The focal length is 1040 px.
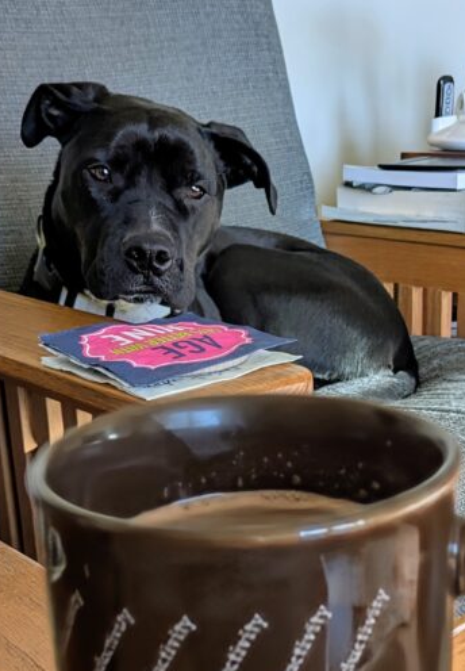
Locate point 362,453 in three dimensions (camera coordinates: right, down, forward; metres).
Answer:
(0.04, 0.04, 0.31)

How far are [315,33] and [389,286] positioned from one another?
602mm

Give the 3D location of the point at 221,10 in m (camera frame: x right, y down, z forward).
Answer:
(-0.01, -0.49, 1.62)

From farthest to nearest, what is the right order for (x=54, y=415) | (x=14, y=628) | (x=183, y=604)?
1. (x=54, y=415)
2. (x=14, y=628)
3. (x=183, y=604)

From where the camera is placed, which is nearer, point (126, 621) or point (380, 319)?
point (126, 621)

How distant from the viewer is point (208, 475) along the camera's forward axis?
0.32 m

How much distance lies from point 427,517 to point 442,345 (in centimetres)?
129

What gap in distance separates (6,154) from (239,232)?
336 millimetres

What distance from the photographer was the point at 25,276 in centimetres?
136

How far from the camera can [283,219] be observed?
5.37 feet

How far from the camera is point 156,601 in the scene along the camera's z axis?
243 mm

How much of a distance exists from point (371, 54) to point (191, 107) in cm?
74

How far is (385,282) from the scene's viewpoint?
1638 mm

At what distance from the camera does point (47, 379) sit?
2.65ft

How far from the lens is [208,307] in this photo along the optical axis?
138 centimetres

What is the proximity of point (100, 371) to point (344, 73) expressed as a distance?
1.50 m

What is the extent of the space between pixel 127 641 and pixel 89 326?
636 millimetres

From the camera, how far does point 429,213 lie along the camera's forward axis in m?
1.52

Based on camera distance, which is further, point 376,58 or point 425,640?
point 376,58

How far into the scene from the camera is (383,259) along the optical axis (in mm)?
1610

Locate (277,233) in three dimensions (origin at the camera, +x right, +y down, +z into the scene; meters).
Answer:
(0.07, -0.15, 1.57)

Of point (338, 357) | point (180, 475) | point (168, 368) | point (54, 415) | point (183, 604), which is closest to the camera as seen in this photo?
point (183, 604)

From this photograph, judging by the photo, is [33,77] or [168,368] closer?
[168,368]
